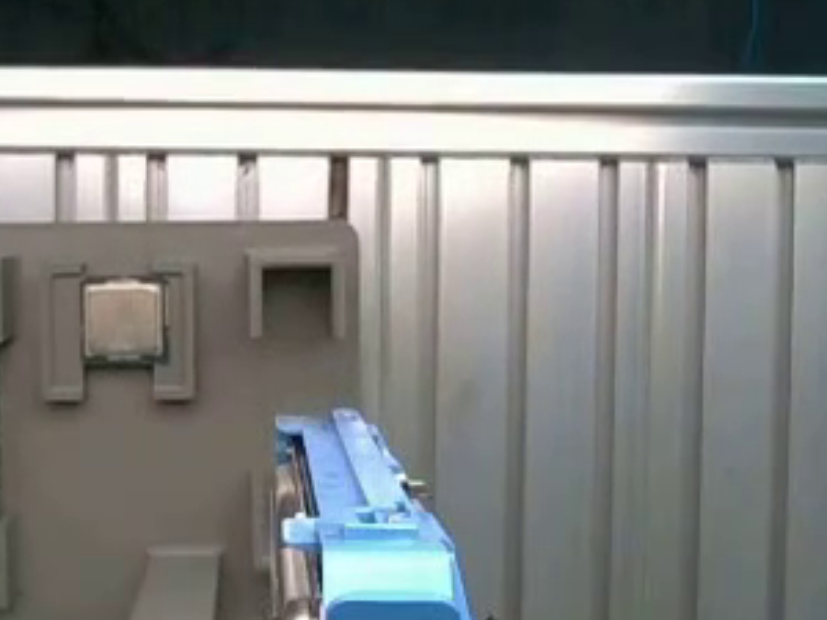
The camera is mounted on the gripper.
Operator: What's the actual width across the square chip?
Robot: 33 mm or so.
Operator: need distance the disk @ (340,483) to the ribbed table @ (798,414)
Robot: Best guess: 368 mm.
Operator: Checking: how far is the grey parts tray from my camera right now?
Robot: 468 mm.
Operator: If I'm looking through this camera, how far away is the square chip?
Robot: 455 mm.
